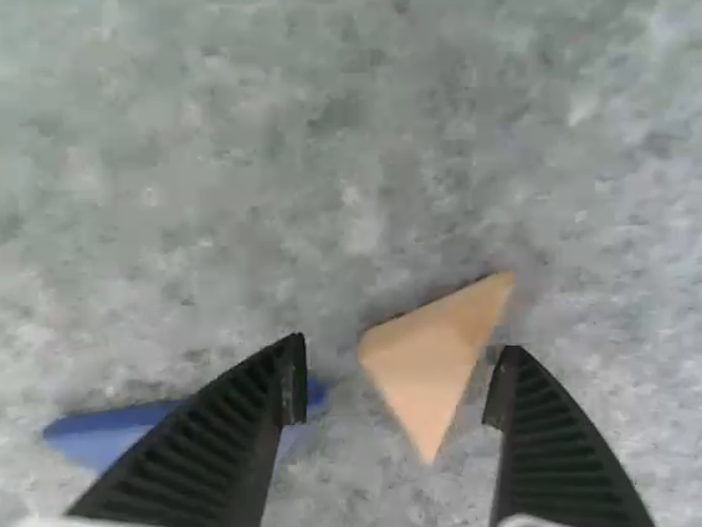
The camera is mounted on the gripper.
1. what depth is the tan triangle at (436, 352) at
120 millimeters
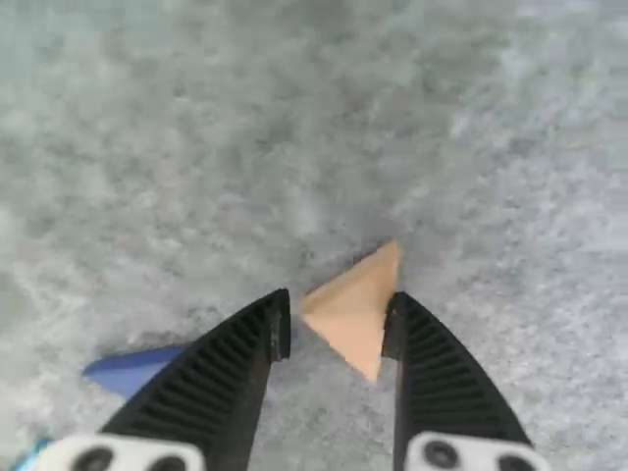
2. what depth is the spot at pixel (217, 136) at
115 millimeters
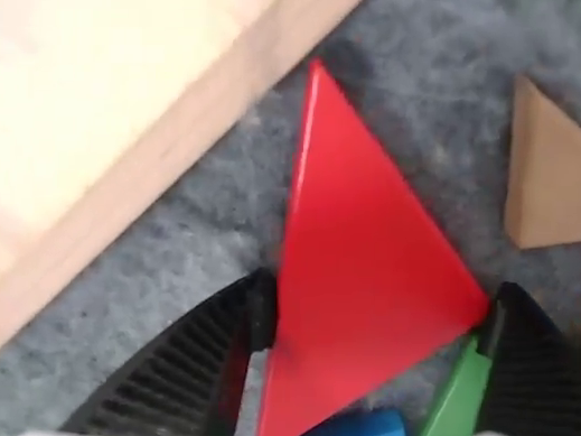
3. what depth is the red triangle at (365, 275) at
110 millimeters
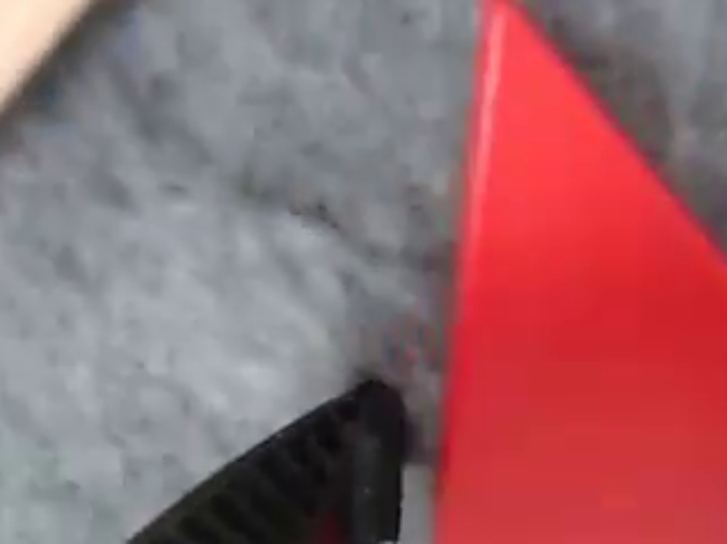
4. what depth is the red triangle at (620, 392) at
105 millimeters
